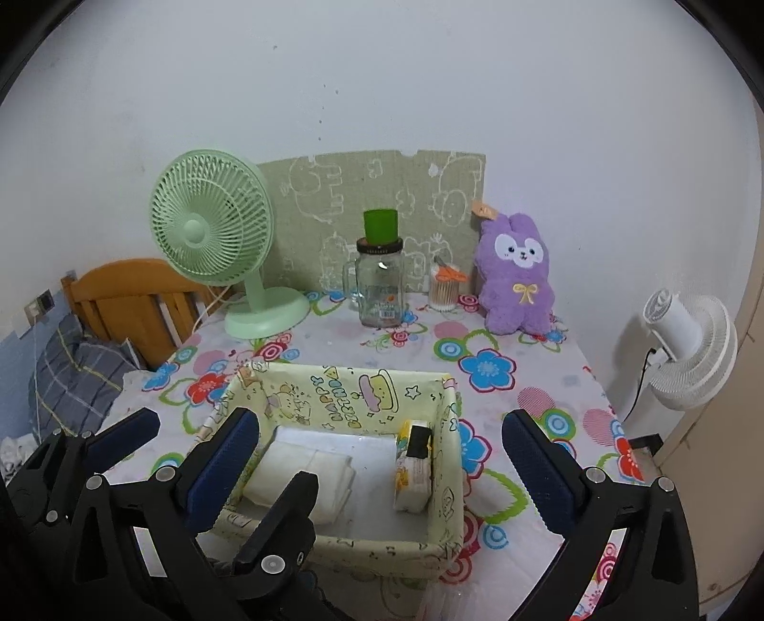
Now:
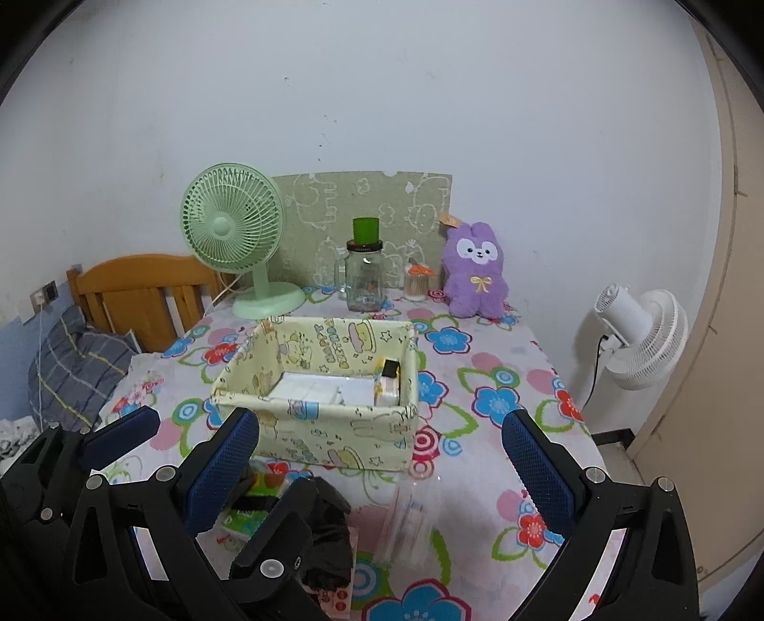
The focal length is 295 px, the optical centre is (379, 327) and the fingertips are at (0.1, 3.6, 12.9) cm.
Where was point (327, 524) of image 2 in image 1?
out of view
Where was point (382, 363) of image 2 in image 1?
[407, 432]
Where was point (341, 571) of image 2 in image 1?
out of view
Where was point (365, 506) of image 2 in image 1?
[382, 619]
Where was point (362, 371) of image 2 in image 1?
[380, 431]
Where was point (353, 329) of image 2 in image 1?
[366, 383]
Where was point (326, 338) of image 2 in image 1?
[329, 394]
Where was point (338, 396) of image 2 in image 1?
[348, 470]
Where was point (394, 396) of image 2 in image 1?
[424, 491]
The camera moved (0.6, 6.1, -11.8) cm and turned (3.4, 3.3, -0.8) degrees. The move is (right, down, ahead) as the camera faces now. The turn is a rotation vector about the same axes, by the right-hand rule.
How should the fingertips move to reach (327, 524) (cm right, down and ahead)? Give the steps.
In image 1: out of view, so can't triangulate
Depth ≈ 19.5 cm
Right of the camera ≈ -4.2 cm
Down from the camera ≈ 15.8 cm
Offset = (right, down, depth) − fingertips = (-4.2, 15.8, 19.5) − (0.1, 3.6, 12.9) = (-4.3, 12.2, 6.6) cm
Is that point where the fingertips would close? no
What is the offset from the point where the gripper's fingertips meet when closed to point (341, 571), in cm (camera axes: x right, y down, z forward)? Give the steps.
In image 1: out of view, so can't triangulate
Depth ≈ 15.8 cm
Right of the camera ≈ -2.8 cm
Down from the camera ≈ 17.7 cm
Offset = (right, down, depth) − fingertips = (-2.8, 17.7, 15.8) − (0.1, 3.6, 12.9) = (-2.9, 14.1, 2.9) cm
Is that point where the fingertips would close? no
